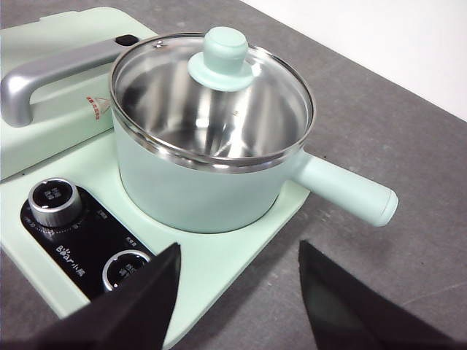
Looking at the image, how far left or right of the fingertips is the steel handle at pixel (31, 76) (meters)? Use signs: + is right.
-0.157
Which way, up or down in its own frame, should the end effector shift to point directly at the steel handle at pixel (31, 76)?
up
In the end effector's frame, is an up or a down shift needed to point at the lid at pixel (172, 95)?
up
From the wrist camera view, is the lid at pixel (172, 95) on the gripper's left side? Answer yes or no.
yes
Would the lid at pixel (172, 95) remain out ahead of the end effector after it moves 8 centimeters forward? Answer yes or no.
yes
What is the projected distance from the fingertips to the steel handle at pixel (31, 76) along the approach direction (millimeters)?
156
